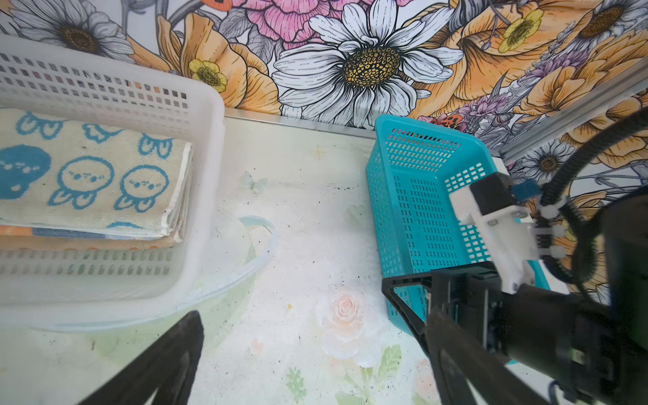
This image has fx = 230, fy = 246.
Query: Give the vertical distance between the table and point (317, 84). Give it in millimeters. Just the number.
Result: 69
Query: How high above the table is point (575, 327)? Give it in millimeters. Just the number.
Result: 240
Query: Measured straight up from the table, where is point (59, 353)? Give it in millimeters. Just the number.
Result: 0
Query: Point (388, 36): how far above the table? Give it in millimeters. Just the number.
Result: 178
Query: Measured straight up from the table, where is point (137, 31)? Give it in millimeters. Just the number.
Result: 89
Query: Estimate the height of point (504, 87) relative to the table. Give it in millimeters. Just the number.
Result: 155
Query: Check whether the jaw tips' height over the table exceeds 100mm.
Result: yes
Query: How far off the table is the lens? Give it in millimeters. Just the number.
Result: 346
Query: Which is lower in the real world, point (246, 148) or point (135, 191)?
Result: point (246, 148)
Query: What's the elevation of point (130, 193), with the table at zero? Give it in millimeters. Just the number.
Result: 52
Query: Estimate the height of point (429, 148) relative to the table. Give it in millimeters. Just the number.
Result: 67
